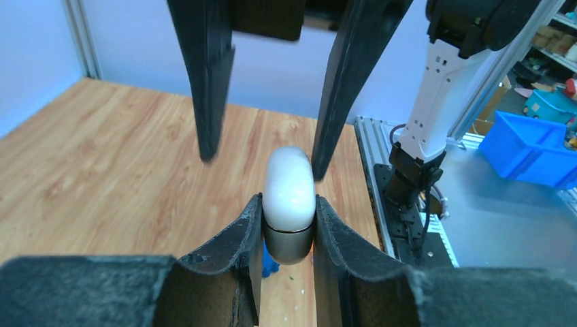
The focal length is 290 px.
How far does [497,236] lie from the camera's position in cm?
58.9

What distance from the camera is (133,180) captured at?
0.521 metres

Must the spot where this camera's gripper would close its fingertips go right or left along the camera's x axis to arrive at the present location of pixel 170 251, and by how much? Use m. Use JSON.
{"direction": "left", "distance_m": 0.182}

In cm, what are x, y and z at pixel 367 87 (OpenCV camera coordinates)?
(19.6, -21.0, 78.7)

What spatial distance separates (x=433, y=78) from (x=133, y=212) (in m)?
0.495

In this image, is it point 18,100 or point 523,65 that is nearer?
point 18,100

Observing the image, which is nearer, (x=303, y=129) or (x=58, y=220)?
(x=58, y=220)

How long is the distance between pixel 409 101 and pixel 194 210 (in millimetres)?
634

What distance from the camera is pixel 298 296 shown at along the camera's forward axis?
42.3cm

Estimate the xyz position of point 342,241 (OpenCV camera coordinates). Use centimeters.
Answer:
(1.5, 2.3, 9.1)

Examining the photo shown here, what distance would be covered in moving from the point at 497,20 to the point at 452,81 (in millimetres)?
87

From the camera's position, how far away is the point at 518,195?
2.304 ft

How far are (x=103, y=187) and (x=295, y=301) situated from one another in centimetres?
37.3

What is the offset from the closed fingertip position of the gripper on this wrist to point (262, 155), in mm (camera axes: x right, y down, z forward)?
(-65, -40, 488)

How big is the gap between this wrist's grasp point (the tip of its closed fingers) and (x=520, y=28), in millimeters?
357

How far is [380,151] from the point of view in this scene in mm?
735

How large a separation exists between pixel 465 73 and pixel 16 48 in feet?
2.562

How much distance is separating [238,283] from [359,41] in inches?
3.88

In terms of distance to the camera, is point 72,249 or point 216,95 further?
point 72,249

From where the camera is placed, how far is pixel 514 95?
3.667 metres

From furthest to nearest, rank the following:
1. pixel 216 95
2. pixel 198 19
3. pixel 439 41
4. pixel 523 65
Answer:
pixel 523 65
pixel 439 41
pixel 216 95
pixel 198 19

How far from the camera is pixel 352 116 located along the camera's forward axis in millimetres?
846

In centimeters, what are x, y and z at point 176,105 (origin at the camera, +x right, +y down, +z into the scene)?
(-28.8, -14.9, 71.9)

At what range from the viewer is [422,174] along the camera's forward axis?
0.508 metres

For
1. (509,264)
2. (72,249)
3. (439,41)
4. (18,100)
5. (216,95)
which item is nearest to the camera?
(216,95)

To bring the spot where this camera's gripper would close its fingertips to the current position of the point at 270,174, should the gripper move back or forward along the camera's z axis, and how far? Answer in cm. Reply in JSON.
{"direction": "back", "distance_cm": 2.3}

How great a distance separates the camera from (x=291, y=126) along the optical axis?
0.745 meters
